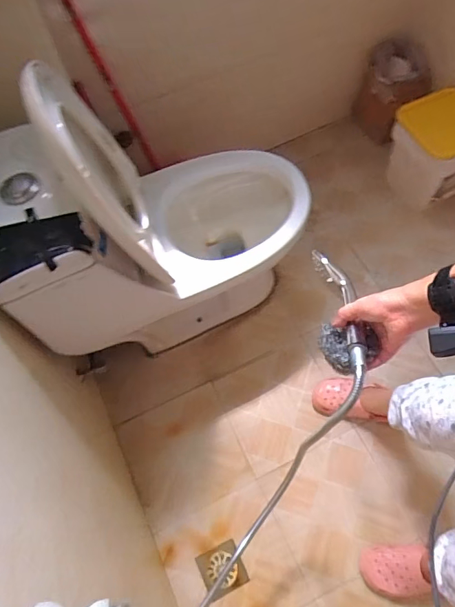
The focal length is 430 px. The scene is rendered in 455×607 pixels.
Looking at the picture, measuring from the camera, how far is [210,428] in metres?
1.18

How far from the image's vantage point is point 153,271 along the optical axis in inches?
33.42

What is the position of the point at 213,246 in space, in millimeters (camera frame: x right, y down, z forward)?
(-40, -158, 1212)

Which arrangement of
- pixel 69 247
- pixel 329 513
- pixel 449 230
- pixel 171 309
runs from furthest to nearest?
pixel 449 230 → pixel 329 513 → pixel 171 309 → pixel 69 247

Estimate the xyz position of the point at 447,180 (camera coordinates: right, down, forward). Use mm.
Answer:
(658, -367, 1281)

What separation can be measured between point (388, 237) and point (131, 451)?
1015 mm

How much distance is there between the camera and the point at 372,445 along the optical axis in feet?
3.68

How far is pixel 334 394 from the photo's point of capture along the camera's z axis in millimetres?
1141

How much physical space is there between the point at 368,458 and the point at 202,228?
0.75 metres

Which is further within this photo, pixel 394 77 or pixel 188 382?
pixel 394 77

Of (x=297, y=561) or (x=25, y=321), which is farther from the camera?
(x=297, y=561)

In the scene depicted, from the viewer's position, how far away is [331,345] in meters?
0.64

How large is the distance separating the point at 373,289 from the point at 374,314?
2.950ft

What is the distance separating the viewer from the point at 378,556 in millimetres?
980

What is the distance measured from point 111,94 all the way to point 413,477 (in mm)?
1276

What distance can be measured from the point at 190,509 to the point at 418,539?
56.0 centimetres

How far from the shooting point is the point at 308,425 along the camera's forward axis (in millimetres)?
1151

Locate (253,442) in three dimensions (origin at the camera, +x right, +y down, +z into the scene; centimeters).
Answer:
(7.1, 37.7, 115.3)

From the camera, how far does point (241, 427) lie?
1.17 meters

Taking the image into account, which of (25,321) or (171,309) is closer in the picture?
(25,321)

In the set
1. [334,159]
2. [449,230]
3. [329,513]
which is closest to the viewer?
[329,513]

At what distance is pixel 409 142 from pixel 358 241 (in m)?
0.33

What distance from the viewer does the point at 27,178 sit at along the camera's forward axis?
2.513ft
